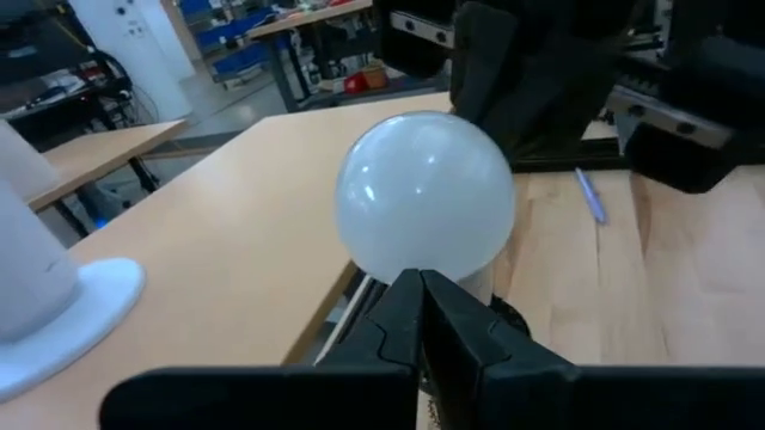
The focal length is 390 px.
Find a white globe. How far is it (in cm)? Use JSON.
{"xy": [423, 191], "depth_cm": 11.3}
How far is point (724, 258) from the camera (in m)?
0.40
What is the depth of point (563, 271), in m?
0.44
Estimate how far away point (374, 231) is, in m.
0.12
